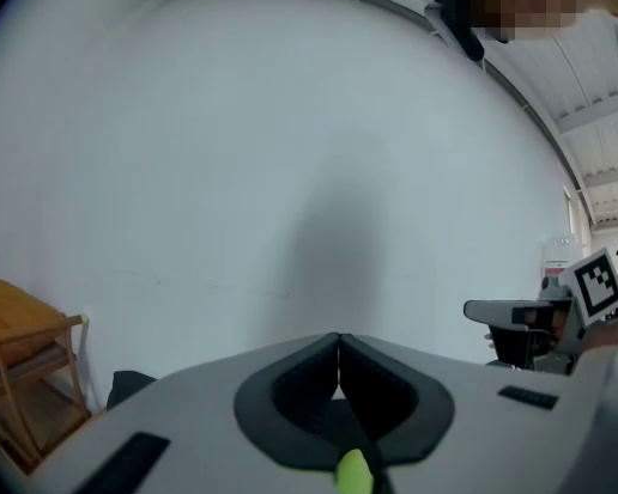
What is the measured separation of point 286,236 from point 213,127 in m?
0.367

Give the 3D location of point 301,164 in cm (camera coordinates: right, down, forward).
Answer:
(-2.3, -21.2, 44.5)

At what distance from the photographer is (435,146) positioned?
508 millimetres

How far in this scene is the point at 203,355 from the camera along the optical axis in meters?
0.385

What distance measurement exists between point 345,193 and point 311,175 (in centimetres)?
9.8

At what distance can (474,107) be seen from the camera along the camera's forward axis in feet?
1.911

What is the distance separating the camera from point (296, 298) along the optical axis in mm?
420

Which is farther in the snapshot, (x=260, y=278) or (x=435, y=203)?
(x=435, y=203)

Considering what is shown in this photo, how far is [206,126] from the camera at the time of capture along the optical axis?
1.382 feet

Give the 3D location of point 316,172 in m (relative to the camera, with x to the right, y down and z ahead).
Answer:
(0.017, -0.191, 0.448)

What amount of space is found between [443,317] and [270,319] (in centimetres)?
52.4

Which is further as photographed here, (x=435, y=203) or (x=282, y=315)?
(x=435, y=203)

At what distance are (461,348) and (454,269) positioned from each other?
31.0cm

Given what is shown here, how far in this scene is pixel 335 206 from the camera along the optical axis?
44.7cm

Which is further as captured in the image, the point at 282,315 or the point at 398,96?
the point at 398,96

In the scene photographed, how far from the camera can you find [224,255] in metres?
0.409

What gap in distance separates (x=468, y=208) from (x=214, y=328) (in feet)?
2.888

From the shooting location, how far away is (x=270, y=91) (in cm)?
45.0

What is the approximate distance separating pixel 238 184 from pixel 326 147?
248mm

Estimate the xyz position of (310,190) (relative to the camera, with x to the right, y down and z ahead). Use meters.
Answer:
(0.003, -0.141, 0.443)

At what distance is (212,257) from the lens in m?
0.406
